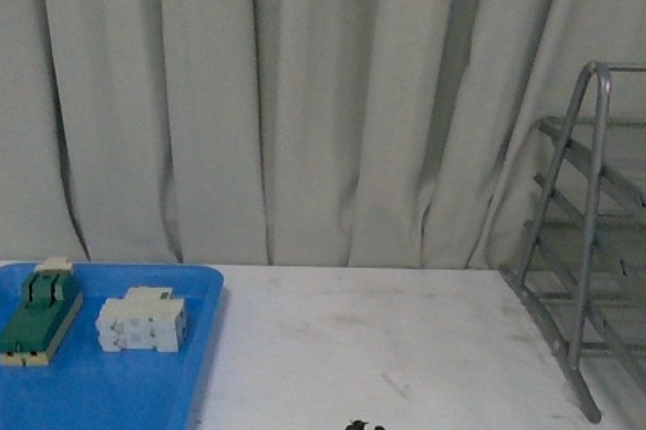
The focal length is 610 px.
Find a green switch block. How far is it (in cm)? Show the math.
Pixel: (39, 326)
Edge pixels: (19, 304), (68, 329)
Size in the image = √((68 - 19)² + (329 - 304)²) = 55 px
True size ≈ 5.5 cm
Distance from the camera = focal length · true size / size in the image = 610 · 5.5 / 55 = 61.0 cm
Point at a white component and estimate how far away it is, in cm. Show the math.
Pixel: (146, 320)
Edge pixels: (98, 318), (184, 320)
Size in the image = √((184 - 98)² + (320 - 318)²) = 86 px
True size ≈ 8.0 cm
Distance from the camera = focal length · true size / size in the image = 610 · 8.0 / 86 = 56.7 cm
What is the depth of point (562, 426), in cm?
50.3
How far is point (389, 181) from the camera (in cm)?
66.3
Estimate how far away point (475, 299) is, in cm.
68.2
